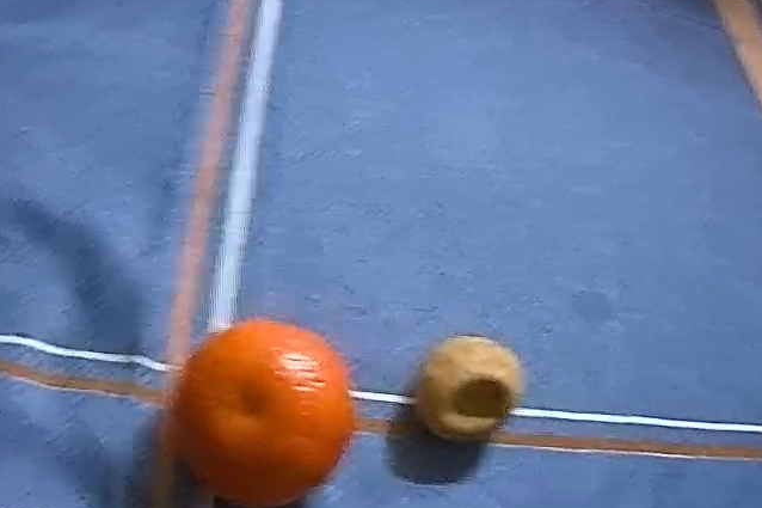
<question>How broad is the tangerine at (262,403)?
(A) 4 centimeters
(B) 16 centimeters
(C) 32 centimeters
(D) 8 centimeters</question>
<answer>A</answer>
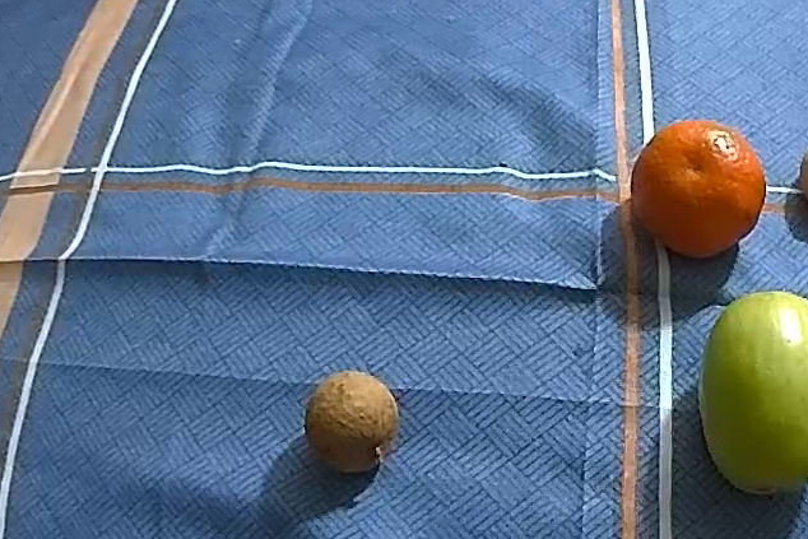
<question>How broad is the small orange fruit at (701,189)?
(A) 4 centimeters
(B) 2 centimeters</question>
<answer>A</answer>
